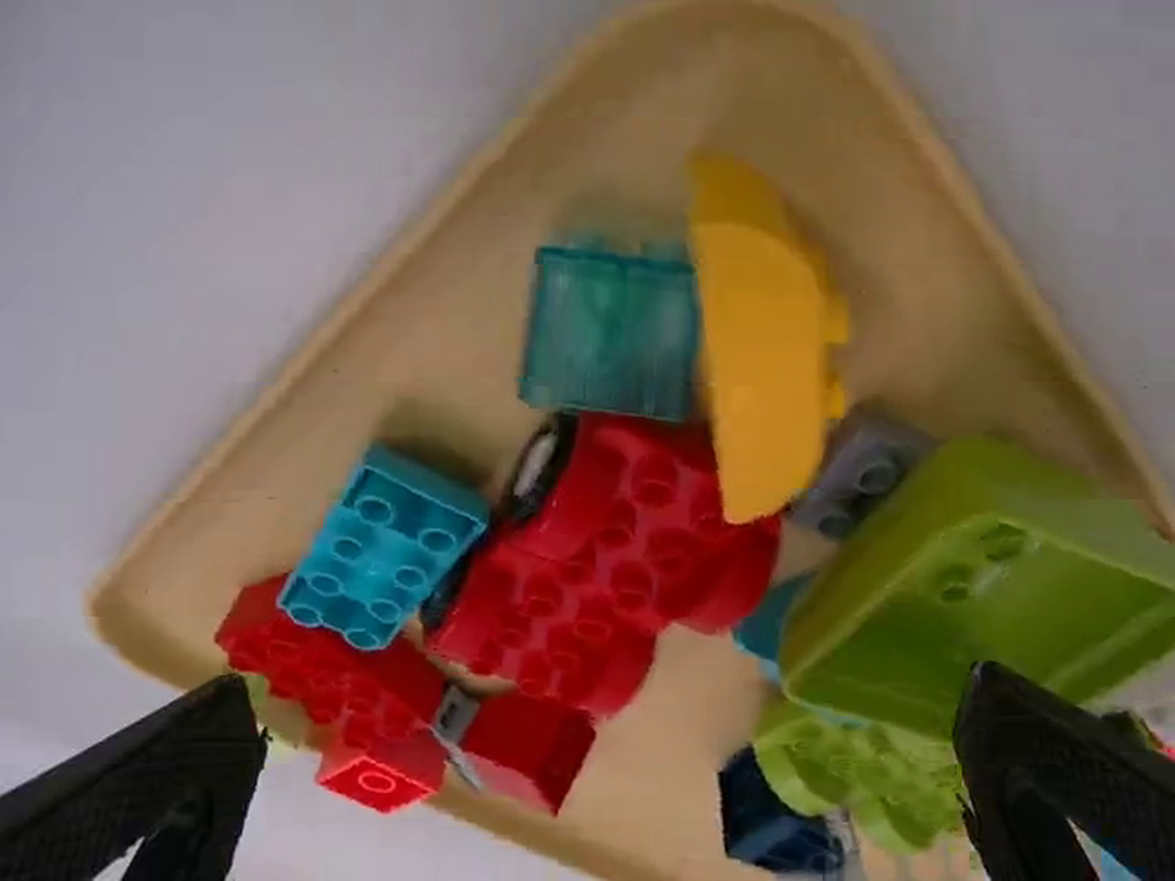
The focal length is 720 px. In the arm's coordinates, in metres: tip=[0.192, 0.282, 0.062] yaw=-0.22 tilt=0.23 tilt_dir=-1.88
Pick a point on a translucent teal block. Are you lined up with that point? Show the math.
Translucent teal block: pixel (610, 333)
Going straight down, the gripper lands at: (612, 415)
Error right in the image ≈ -0.001 m
Error up in the image ≈ 0.017 m
Image right, in the arm's axes = (cos(yaw), sin(yaw)) = (cos(-0.22), sin(-0.22)) = (0.976, -0.218)
Image up, in the arm's axes = (-sin(yaw), cos(yaw)) = (0.218, 0.976)
Move = error right · image right + error up · image up = -0.001 · (0.976, -0.218) + 0.017 · (0.218, 0.976) = (0.003, 0.017) m
Goal = tip + move = (0.192, 0.282) + (0.003, 0.017) = (0.195, 0.299) m
Length of the move = √(0.003² + 0.017²) = 0.017 m
Lined up (within 0.02 m)? 0.017 < 0.02, so yes
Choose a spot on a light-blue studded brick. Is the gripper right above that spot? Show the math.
Light-blue studded brick: pixel (382, 546)
Going straight down, the gripper lands at: (612, 415)
Error right in the image ≈ -0.058 m
Error up in the image ≈ -0.045 m
Image right, in the arm's axes = (cos(yaw), sin(yaw)) = (cos(-0.22), sin(-0.22)) = (0.976, -0.218)
Image up, in the arm's axes = (-sin(yaw), cos(yaw)) = (0.218, 0.976)
Move = error right · image right + error up · image up = -0.058 · (0.976, -0.218) + (-0.045) · (0.218, 0.976) = (-0.066, -0.031) m
Goal = tip + move = (0.192, 0.282) + (-0.066, -0.031) = (0.126, 0.251) m
Length of the move = √((-0.066)² + (-0.031)²) = 0.073 m
Lined up (within 0.02 m)? 0.073 ≥ 0.02, so no
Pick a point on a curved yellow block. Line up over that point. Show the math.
Curved yellow block: pixel (757, 351)
Going straight down, the gripper lands at: (612, 415)
Error right in the image ≈ 0.025 m
Error up in the image ≈ 0.021 m
Image right, in the arm's axes = (cos(yaw), sin(yaw)) = (cos(-0.22), sin(-0.22)) = (0.976, -0.218)
Image up, in the arm's axes = (-sin(yaw), cos(yaw)) = (0.218, 0.976)
Move = error right · image right + error up · image up = 0.025 · (0.976, -0.218) + 0.021 · (0.218, 0.976) = (0.029, 0.015) m
Goal = tip + move = (0.192, 0.282) + (0.029, 0.015) = (0.221, 0.297) m
Length of the move = √(0.029² + 0.015²) = 0.033 m
Lined up before the move (within 0.02 m)? 0.033 ≥ 0.02, so no
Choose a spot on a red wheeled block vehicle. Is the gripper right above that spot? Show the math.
Red wheeled block vehicle: pixel (606, 549)
Going straight down, the gripper lands at: (612, 415)
Error right in the image ≈ -0.001 m
Error up in the image ≈ -0.037 m
Image right, in the arm's axes = (cos(yaw), sin(yaw)) = (cos(-0.22), sin(-0.22)) = (0.976, -0.218)
Image up, in the arm's axes = (-sin(yaw), cos(yaw)) = (0.218, 0.976)
Move = error right · image right + error up · image up = -0.001 · (0.976, -0.218) + (-0.037) · (0.218, 0.976) = (-0.009, -0.036) m
Goal = tip + move = (0.192, 0.282) + (-0.009, -0.036) = (0.183, 0.246) m
Length of the move = √((-0.009)² + (-0.036)²) = 0.037 m
Lined up (within 0.02 m)? 0.037 ≥ 0.02, so no
